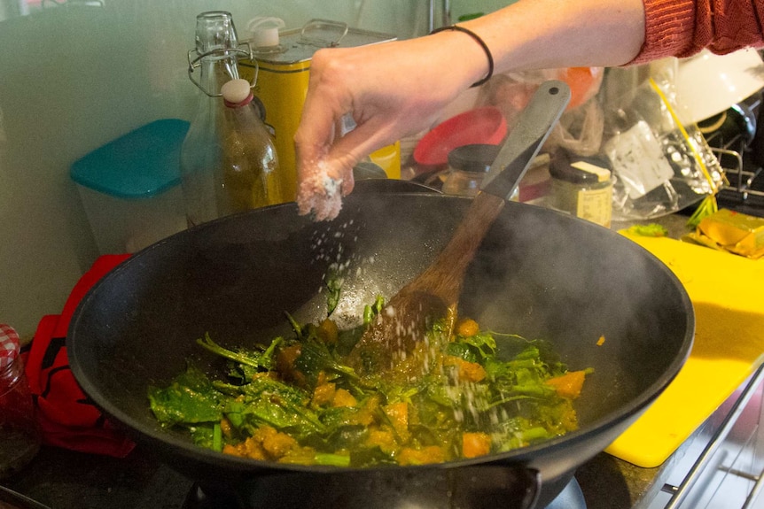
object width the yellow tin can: 125 millimeters.
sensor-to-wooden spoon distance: 675 millimeters.
